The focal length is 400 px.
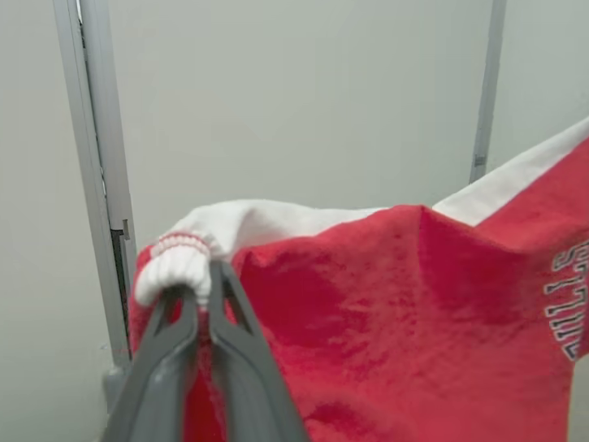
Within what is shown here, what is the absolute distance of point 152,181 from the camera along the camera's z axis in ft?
2.055

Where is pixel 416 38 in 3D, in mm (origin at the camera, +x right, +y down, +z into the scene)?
(265, -406, 977)

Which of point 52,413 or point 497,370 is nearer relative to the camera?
point 497,370

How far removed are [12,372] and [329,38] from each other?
0.814 meters

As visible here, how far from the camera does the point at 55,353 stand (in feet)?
1.869

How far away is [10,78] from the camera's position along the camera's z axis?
46.4 centimetres

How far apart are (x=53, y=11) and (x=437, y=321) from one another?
57.8 centimetres

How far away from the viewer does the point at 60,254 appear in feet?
1.799

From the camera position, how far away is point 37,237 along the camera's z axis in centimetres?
52.0

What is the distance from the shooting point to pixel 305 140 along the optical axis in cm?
83.2

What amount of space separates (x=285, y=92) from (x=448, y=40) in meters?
0.511

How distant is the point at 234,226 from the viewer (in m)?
0.108

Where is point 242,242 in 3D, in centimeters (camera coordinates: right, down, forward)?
(-1.5, 0.6, 11.8)

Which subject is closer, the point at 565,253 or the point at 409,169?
the point at 565,253

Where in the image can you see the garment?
(407,357)

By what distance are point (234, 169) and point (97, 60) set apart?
29.0 cm

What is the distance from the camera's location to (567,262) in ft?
0.676

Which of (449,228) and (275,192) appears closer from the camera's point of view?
(449,228)
